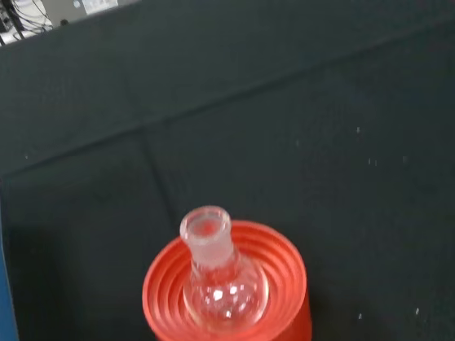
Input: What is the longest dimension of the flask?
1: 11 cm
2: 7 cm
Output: 2
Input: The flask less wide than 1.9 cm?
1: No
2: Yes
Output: 1
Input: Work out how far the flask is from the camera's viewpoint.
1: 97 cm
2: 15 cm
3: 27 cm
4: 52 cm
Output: 3
